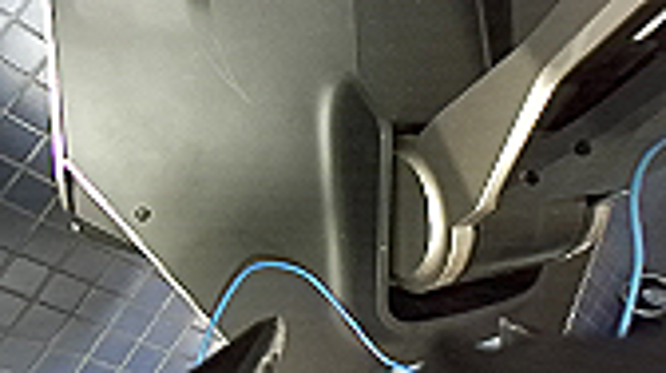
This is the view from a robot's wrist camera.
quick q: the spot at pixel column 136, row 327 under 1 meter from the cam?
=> yes
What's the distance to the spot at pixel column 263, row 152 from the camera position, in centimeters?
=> ~27.4 centimeters
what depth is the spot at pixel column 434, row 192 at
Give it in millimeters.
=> ~242 millimeters
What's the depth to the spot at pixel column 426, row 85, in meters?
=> ~0.365 meters
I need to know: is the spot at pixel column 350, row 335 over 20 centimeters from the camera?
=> yes
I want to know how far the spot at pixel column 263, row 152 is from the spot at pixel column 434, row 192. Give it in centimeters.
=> ~13.0 centimeters
